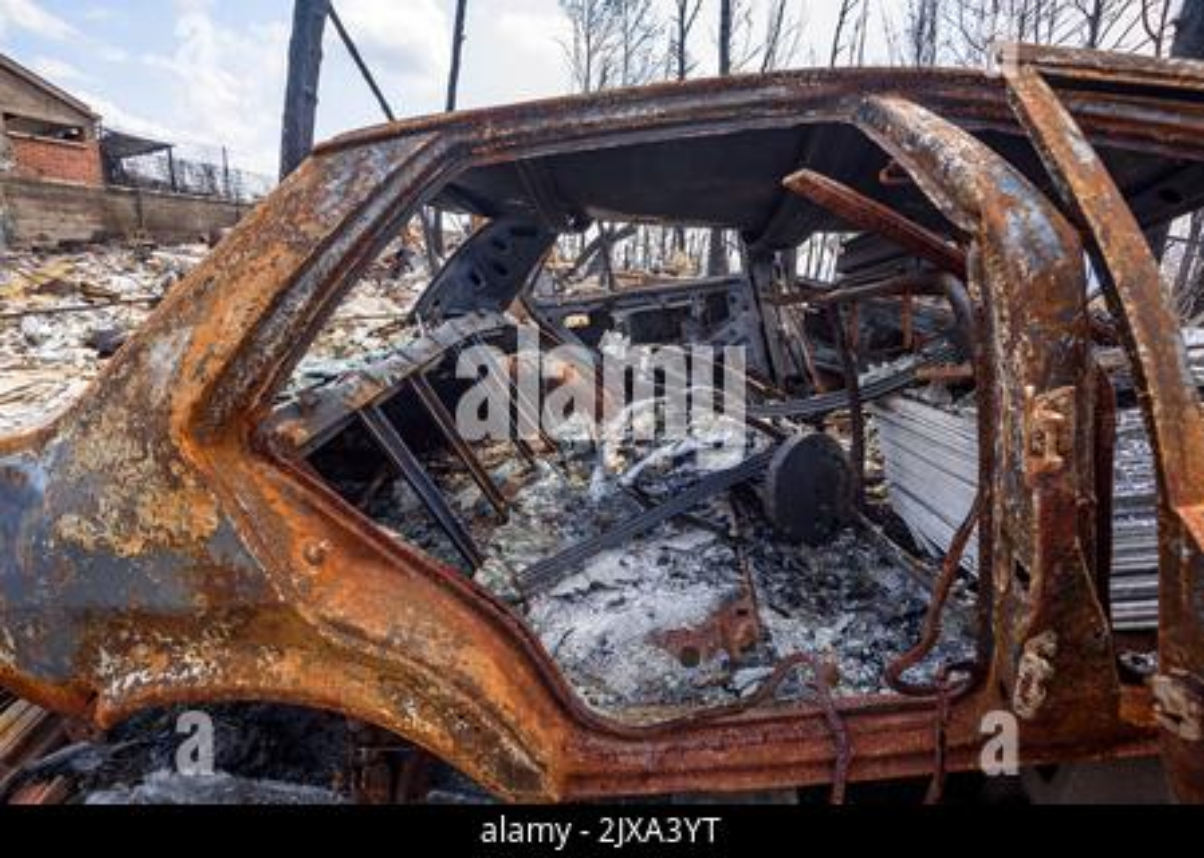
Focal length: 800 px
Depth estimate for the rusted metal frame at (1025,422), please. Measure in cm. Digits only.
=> 136.0
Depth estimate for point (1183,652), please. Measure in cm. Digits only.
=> 125.8
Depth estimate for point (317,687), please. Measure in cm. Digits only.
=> 149.7
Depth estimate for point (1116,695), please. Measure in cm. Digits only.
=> 138.2
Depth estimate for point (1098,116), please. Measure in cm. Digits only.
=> 159.9
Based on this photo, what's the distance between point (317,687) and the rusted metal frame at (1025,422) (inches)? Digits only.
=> 53.3
